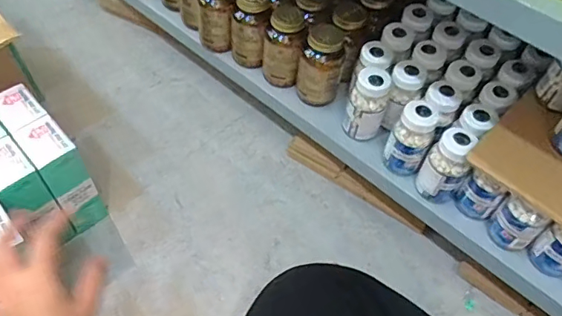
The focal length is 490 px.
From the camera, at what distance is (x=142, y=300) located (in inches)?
25.94

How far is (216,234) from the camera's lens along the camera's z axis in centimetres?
72.4

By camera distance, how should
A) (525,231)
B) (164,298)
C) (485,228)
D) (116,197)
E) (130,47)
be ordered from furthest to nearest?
(130,47)
(116,197)
(164,298)
(485,228)
(525,231)

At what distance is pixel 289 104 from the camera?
0.720 metres

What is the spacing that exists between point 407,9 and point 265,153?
0.310 metres

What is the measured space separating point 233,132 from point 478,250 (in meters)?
0.426

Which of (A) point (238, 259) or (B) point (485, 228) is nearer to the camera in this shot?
(B) point (485, 228)

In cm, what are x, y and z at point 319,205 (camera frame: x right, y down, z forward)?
(6.0, 7.4, 75.6)

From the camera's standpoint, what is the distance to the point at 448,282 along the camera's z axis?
27.18 inches

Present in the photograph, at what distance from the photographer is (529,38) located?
388 millimetres

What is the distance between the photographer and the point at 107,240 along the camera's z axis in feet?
2.307

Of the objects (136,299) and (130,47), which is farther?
(130,47)

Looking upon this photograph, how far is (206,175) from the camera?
0.786 metres

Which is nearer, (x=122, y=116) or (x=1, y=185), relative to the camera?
(x=1, y=185)

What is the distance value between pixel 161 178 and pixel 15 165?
239 mm

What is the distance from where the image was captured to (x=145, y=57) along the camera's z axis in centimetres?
92.2

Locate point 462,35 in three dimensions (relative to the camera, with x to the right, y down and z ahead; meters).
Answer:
(0.240, -0.163, 0.651)

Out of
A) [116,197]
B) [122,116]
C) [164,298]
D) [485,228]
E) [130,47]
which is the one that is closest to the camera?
[485,228]

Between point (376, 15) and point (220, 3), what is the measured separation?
0.228 metres

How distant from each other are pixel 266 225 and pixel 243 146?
0.500ft

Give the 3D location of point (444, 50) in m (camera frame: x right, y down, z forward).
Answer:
(0.213, -0.140, 0.642)

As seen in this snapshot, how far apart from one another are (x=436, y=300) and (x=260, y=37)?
0.442 metres

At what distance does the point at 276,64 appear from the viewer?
690 millimetres
